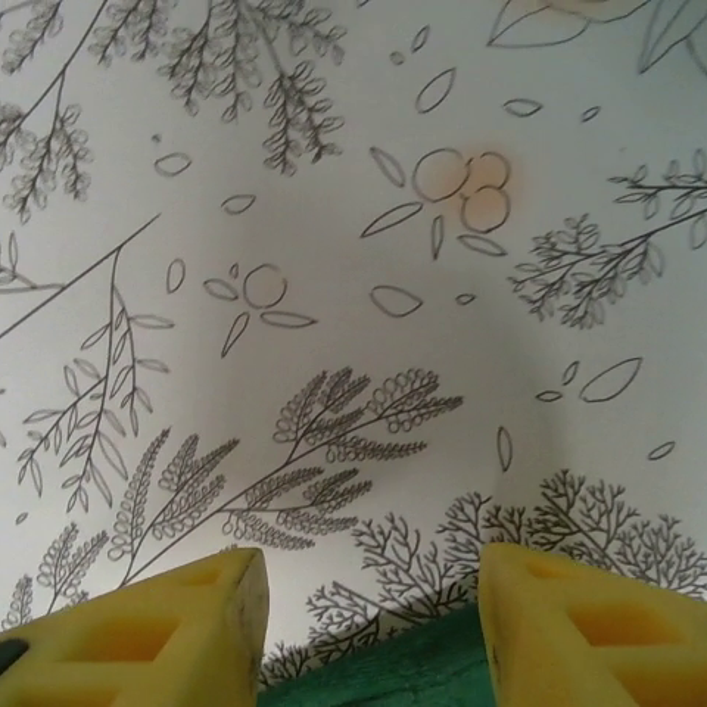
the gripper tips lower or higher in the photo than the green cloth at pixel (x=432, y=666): higher
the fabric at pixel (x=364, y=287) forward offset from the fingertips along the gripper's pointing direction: 28 mm
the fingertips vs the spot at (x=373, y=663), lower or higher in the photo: higher
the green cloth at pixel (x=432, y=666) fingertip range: 22 mm
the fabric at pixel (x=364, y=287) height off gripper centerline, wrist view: up by 39 mm
